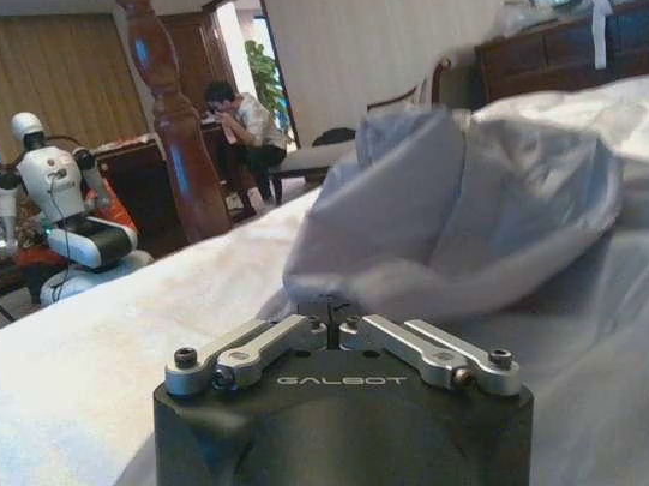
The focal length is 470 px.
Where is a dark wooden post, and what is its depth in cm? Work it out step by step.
Pixel: (200, 204)
Edges: (140, 75), (177, 64)
Apparent span = sqrt((177 - 140)^2 + (75 - 64)^2) = 39 px
Real span: about 7.3 cm
Depth = focal length * real span / apparent span = 470 * 7.3 / 39 = 88.0 cm
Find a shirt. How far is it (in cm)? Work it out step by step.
Pixel: (256, 119)
Edges: (242, 100), (274, 146)
Apparent span = sqrt((274 - 242)^2 + (146 - 100)^2) = 56 px
Real span: about 45.3 cm
Depth = focal length * real span / apparent span = 470 * 45.3 / 56 = 380.2 cm
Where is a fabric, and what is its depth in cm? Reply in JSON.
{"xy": [59, 69], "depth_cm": 484.0}
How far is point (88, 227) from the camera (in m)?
2.47
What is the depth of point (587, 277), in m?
0.25
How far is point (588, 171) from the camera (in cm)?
30.9
